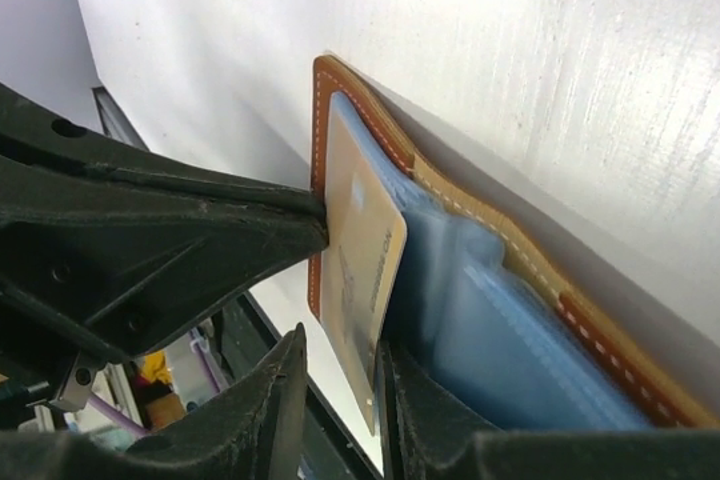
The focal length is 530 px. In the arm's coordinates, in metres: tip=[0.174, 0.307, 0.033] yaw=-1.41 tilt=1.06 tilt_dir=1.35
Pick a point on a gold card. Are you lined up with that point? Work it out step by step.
Gold card: pixel (360, 263)
Spot straight below the gripper: (358, 336)
Gap right in the picture: about 0.000 m
Gap up in the picture: about 0.024 m
Picture right, in the arm's axes = (cos(yaw), sin(yaw)) = (cos(-1.41), sin(-1.41)) = (0.160, -0.987)
Picture up, in the arm's axes = (-sin(yaw), cos(yaw)) = (0.987, 0.160)
Move = gap right * picture right + gap up * picture up = 0.000 * (0.160, -0.987) + 0.024 * (0.987, 0.160) = (0.024, 0.004) m
New position = tip + move = (0.174, 0.307) + (0.024, 0.004) = (0.198, 0.311) m
Length of the move = sqrt(0.024^2 + 0.004^2) = 0.024 m
Lined up (within 0.02 m)? 0.024 >= 0.02, so no
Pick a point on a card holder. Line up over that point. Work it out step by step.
Card holder: pixel (668, 404)
Spot straight below the gripper: (358, 336)
Gap right in the picture: about 0.079 m
Gap up in the picture: about 0.036 m (measured parallel to the ground, though from here the point appears below the landing spot)
Picture right, in the arm's axes = (cos(yaw), sin(yaw)) = (cos(-1.41), sin(-1.41)) = (0.160, -0.987)
Picture up, in the arm's axes = (-sin(yaw), cos(yaw)) = (0.987, 0.160)
Move = gap right * picture right + gap up * picture up = 0.079 * (0.160, -0.987) + 0.036 * (0.987, 0.160) = (0.048, -0.072) m
New position = tip + move = (0.174, 0.307) + (0.048, -0.072) = (0.222, 0.235) m
Length of the move = sqrt(0.048^2 + (-0.072)^2) = 0.087 m
Lined up before the move (within 0.02 m)? 0.087 >= 0.02, so no
